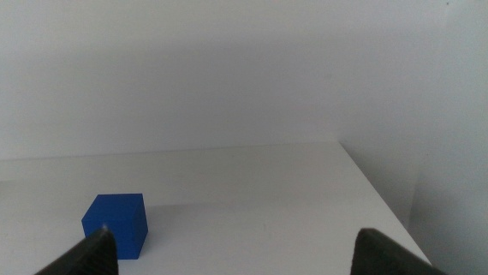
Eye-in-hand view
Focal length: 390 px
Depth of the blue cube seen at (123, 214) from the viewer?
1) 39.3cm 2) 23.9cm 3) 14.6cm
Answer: 1
